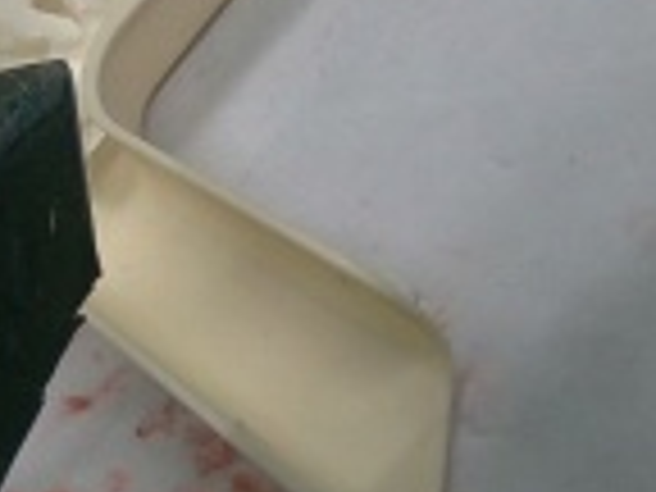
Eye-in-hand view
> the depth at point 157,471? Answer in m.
0.148 m
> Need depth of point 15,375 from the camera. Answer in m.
0.091 m
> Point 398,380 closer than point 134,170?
yes
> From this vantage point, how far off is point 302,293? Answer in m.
0.151 m
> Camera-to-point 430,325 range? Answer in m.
0.142 m
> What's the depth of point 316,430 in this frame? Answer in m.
0.142 m
